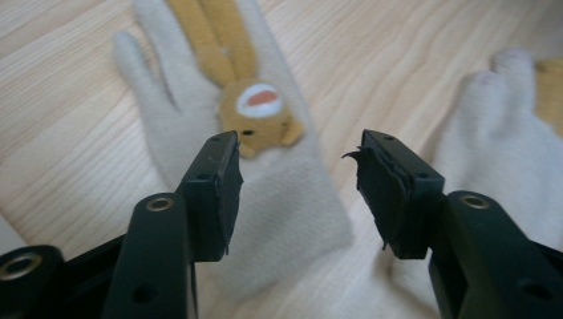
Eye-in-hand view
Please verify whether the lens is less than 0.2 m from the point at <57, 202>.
yes
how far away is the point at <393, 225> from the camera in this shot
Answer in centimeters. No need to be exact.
8 cm
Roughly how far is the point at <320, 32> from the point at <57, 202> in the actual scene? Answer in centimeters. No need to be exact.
19 cm
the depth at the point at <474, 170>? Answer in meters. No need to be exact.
0.19 m
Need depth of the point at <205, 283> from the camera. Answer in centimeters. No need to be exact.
15 cm
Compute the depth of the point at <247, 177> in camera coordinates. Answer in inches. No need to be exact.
6 in
